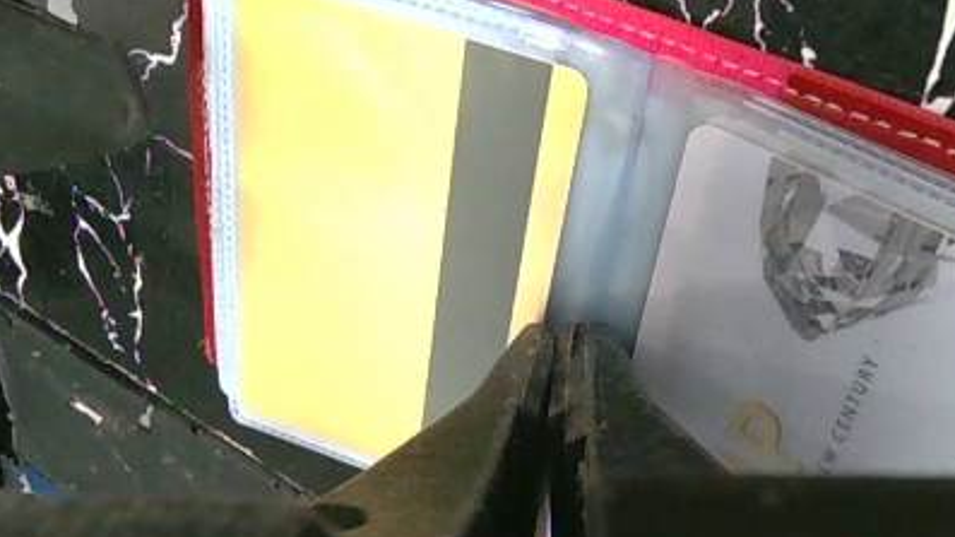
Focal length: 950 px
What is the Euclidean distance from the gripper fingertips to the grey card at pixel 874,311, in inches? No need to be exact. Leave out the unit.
2
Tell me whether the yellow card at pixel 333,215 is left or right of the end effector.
left
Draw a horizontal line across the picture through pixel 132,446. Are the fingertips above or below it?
above
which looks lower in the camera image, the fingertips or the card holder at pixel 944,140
the fingertips
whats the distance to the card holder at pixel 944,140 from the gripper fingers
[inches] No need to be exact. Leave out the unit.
3
